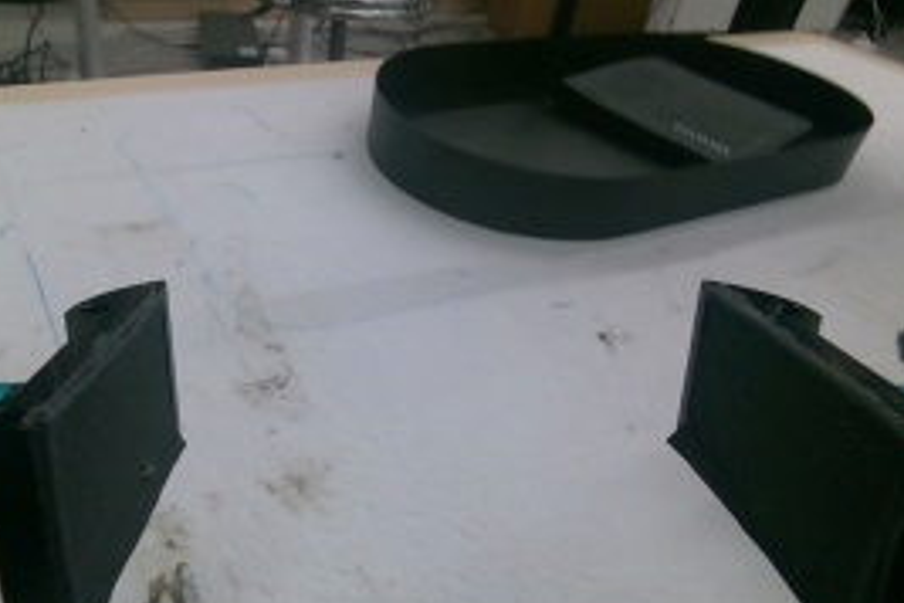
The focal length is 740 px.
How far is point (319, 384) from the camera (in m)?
0.223
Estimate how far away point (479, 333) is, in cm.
25.2
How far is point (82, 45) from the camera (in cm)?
166.9
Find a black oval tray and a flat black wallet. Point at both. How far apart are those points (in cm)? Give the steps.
Black oval tray: pixel (496, 194), depth ≈ 29.8 cm
Flat black wallet: pixel (682, 103), depth ≈ 41.3 cm
Offset in the image plane ≈ 14.5 cm
Depth offset = 41.3 − 29.8 = 11.5 cm
Straight-line distance = √(offset in the image plane² + depth offset²) = √(14.5² + 11.5²) = 18.5 cm
